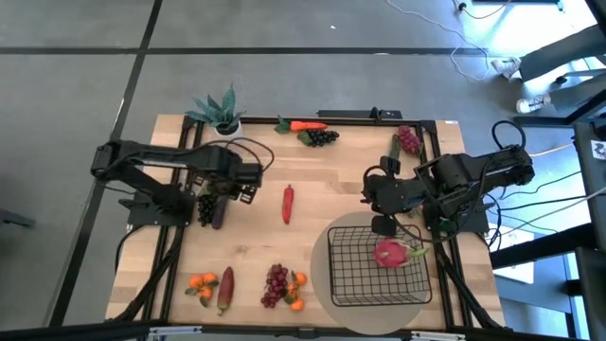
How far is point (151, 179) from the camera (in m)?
0.83
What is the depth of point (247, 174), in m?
0.75
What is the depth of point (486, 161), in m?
0.58
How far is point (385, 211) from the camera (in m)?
0.69
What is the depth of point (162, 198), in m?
0.88
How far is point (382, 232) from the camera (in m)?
0.66
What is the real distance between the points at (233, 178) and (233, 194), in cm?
15.7
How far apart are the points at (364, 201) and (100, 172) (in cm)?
61.2
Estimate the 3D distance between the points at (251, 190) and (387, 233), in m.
0.39
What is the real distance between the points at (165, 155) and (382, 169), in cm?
49.2
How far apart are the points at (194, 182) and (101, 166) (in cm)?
23.4
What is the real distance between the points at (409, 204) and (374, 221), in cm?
13.4
